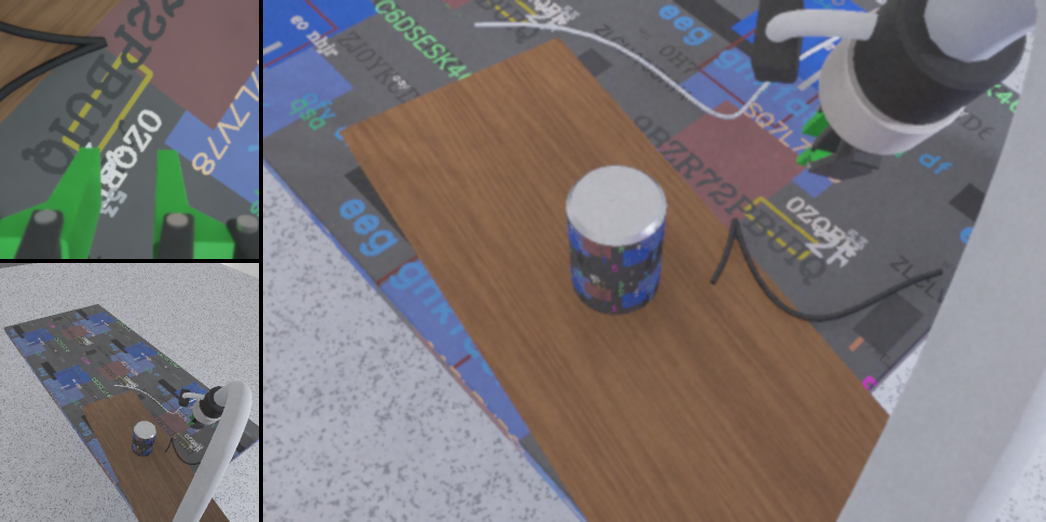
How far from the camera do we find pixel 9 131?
25.3 centimetres

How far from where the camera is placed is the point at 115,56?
0.262 m

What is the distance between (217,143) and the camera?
296 millimetres

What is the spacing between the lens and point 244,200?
0.313 meters

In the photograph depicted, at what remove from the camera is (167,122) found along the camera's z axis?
0.281 metres

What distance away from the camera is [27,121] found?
10.02 inches

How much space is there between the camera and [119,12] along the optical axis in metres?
0.258
